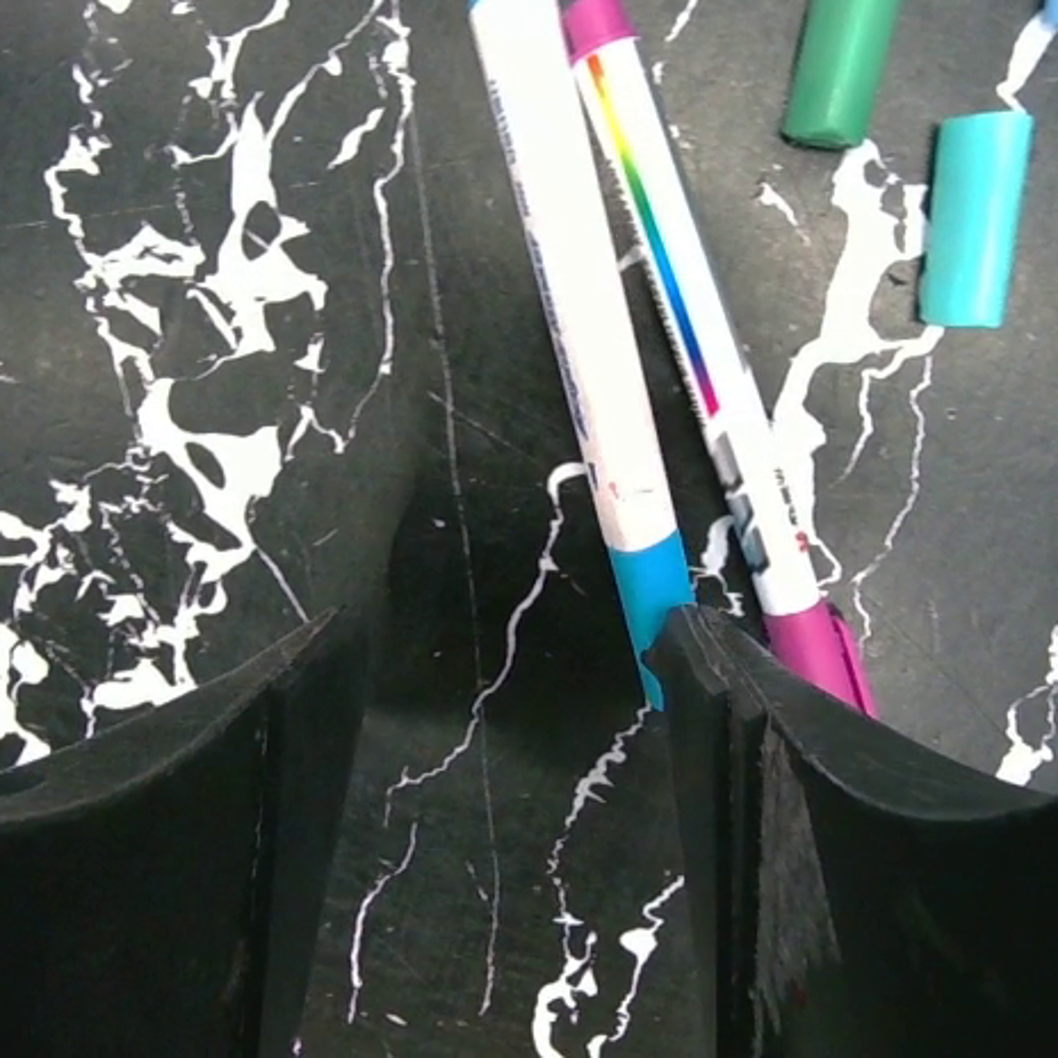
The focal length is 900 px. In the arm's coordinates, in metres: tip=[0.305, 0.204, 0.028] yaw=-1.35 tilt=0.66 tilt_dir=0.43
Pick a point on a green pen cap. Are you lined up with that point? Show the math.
Green pen cap: at (858, 37)
Going straight down, the gripper lands at: (527, 593)
Gap right in the picture: about 0.049 m
Gap up in the picture: about 0.089 m
Picture right, in the arm's axes = (cos(yaw), sin(yaw)) = (cos(-1.35), sin(-1.35)) = (0.219, -0.976)
Picture up, in the arm's axes = (-sin(yaw), cos(yaw)) = (0.976, 0.219)
Move = gap right * picture right + gap up * picture up = 0.049 * (0.219, -0.976) + 0.089 * (0.976, 0.219) = (0.098, -0.028) m
Target = tip + move = (0.305, 0.204) + (0.098, -0.028) = (0.403, 0.176) m
Distance to move = sqrt(0.098^2 + (-0.028)^2) = 0.102 m
Lined up (within 0.02 m)? 0.102 >= 0.02, so no
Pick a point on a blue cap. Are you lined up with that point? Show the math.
Blue cap: at (983, 147)
Going straight down, the gripper lands at: (527, 593)
Gap right in the picture: about 0.067 m
Gap up in the picture: about 0.075 m
Picture right, in the arm's axes = (cos(yaw), sin(yaw)) = (cos(-1.35), sin(-1.35)) = (0.219, -0.976)
Picture up, in the arm's axes = (-sin(yaw), cos(yaw)) = (0.976, 0.219)
Move = gap right * picture right + gap up * picture up = 0.067 * (0.219, -0.976) + 0.075 * (0.976, 0.219) = (0.088, -0.049) m
Target = tip + move = (0.305, 0.204) + (0.088, -0.049) = (0.393, 0.155) m
Distance to move = sqrt(0.088^2 + (-0.049)^2) = 0.101 m
Lined up (within 0.02 m)? 0.101 >= 0.02, so no
